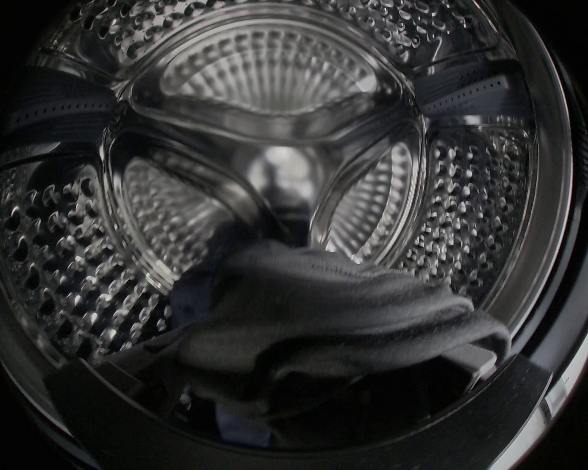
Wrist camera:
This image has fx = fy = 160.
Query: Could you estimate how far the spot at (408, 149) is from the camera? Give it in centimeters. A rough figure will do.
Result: around 20 centimeters
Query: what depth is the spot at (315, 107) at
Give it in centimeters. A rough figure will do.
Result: around 14 centimeters
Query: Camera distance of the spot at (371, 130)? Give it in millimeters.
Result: around 167 millimeters
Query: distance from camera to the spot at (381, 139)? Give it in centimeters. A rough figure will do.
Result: around 18 centimeters
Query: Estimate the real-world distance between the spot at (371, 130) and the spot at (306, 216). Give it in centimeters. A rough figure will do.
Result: around 14 centimeters
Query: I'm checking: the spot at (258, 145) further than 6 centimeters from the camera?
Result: yes
